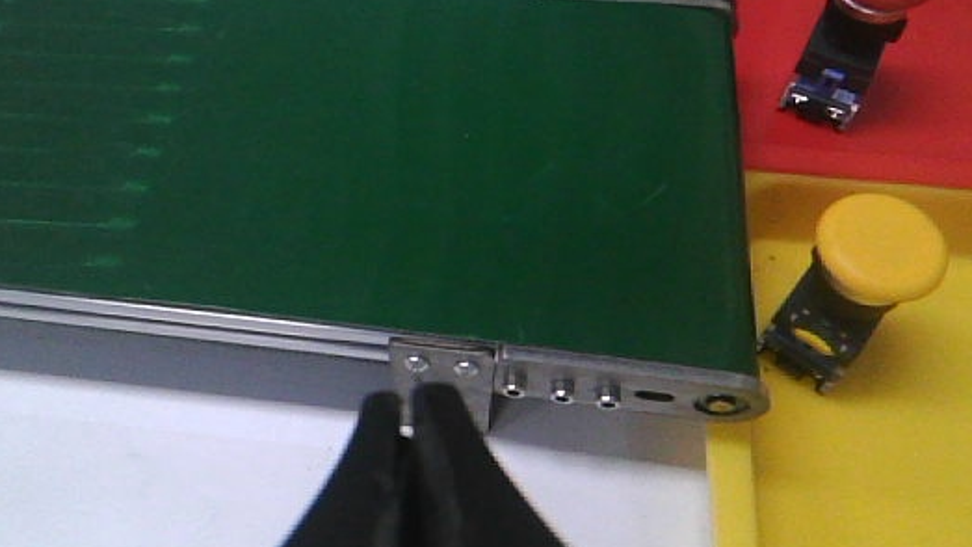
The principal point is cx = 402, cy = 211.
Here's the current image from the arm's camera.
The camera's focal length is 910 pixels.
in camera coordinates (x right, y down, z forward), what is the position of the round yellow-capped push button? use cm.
(14.7, 1.2, 28.4)

